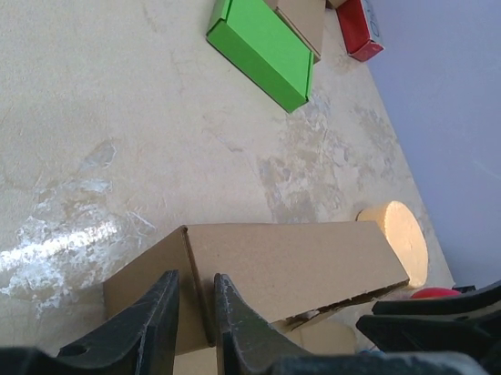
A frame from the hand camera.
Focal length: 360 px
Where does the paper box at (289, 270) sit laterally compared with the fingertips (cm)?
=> Compared with the fingertips, the paper box at (289, 270) sits off to the side by 4.4 cm right.
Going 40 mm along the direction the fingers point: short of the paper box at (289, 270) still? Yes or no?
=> No
